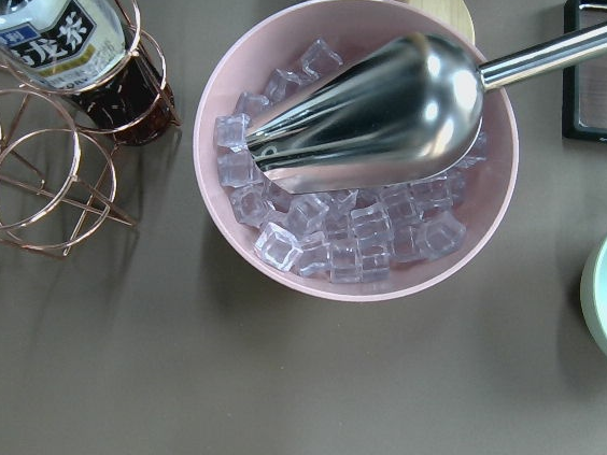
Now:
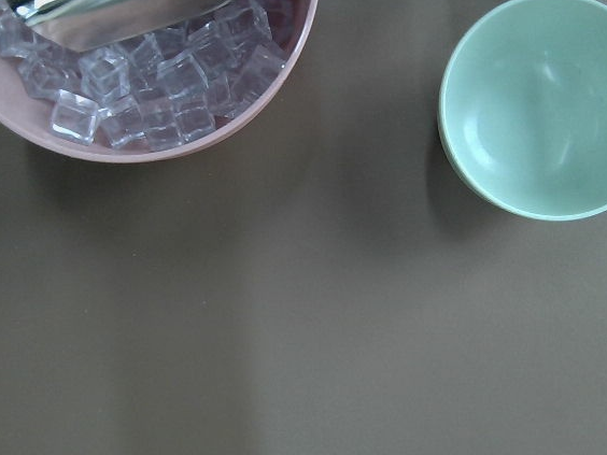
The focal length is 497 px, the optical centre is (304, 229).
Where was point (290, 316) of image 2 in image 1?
[418, 451]
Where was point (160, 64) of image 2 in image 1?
[353, 211]
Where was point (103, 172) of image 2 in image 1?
[265, 287]
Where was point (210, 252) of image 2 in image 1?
[351, 376]
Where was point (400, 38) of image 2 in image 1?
[541, 209]
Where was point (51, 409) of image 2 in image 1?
out of view
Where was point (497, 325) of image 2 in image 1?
out of view
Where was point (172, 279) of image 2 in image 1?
[313, 396]
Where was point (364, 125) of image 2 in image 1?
[503, 280]
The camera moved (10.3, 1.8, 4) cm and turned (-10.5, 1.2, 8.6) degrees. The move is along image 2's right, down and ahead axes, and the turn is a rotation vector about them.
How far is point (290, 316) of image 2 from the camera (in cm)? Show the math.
Same point in image 1: (418, 451)
Lens distortion: small
Without the rotation = (418, 451) rotated by (10.5, -1.2, -8.6) degrees = (424, 331)
Parallax in x = 424 - 290 = 134 px
Pixels from centre = 424 - 304 = 120 px
Depth = (focal length · move right - pixels from centre · move ahead) / parallax = (497 · 10.3 - 120 · 4) / 134 = (5119.1 - 480) / 134 = 4639.1 / 134 = 34.6 cm
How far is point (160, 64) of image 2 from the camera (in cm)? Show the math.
Same point in image 1: (353, 211)
Lens distortion: small
Without the rotation = (353, 211) rotated by (10.5, -1.2, -8.6) degrees = (333, 112)
Parallax in x = 333 - 160 = 173 px
Pixels from centre = 333 - 304 = 29 px
Depth = (focal length · move right - pixels from centre · move ahead) / parallax = (497 · 10.3 - 29 · 4) / 173 = (5119.1 - 116) / 173 = 5003.1 / 173 = 28.9 cm
